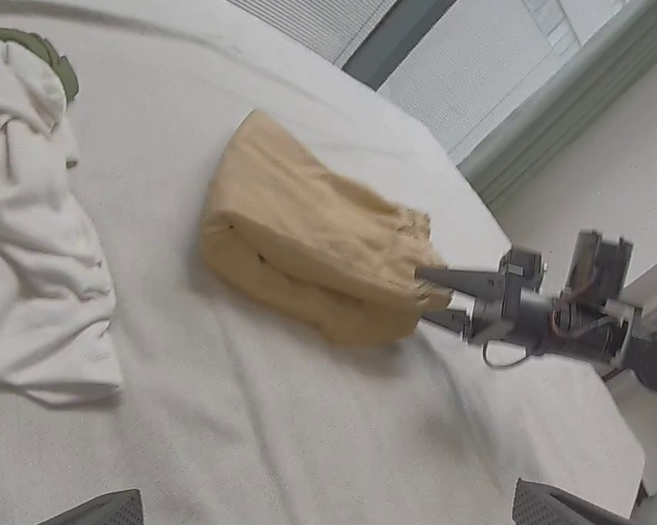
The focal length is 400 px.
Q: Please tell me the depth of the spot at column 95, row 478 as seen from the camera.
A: About 15.5 cm
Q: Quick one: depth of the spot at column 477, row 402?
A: About 42.3 cm
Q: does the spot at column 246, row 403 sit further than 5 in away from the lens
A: Yes
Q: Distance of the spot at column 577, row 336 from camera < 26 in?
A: Yes
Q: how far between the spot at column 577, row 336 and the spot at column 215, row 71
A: About 56.4 cm
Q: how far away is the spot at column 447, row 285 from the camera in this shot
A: About 34.8 cm
